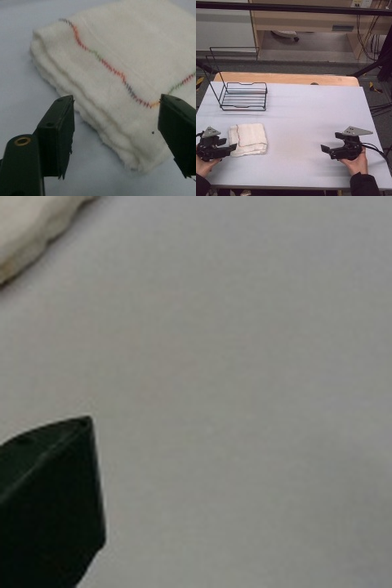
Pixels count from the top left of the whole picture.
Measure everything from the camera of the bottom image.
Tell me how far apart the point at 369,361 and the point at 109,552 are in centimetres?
10.1

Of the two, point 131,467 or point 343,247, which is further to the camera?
point 343,247

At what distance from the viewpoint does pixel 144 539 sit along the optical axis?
0.178 meters

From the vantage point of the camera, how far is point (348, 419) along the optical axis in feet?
0.570

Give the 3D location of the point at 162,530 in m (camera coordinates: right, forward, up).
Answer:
(-0.009, 0.177, -0.041)

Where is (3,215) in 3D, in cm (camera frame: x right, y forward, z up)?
(-9.5, 32.2, 9.0)

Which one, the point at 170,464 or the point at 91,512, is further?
the point at 170,464

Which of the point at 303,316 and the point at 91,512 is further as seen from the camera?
the point at 303,316

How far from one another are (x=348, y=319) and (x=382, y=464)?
63 millimetres

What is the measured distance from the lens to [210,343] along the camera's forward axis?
0.222 m

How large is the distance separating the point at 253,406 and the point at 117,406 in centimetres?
5.3

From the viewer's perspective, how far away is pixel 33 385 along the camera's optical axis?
24.7 centimetres

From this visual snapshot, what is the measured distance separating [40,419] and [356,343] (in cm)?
12.1

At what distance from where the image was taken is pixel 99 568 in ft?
0.582

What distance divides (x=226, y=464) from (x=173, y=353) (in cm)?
6.0

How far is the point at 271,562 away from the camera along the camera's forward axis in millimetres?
155

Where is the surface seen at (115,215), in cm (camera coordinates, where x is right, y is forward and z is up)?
(-4.0, 31.5, 9.2)

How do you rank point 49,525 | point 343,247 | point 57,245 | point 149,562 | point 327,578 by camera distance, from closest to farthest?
1. point 49,525
2. point 327,578
3. point 149,562
4. point 343,247
5. point 57,245

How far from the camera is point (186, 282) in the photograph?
0.831 feet

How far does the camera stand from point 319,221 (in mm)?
246

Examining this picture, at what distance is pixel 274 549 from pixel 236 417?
5.0 cm

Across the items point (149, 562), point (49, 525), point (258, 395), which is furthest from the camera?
point (258, 395)

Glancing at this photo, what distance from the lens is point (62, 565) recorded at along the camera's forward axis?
8.6 centimetres
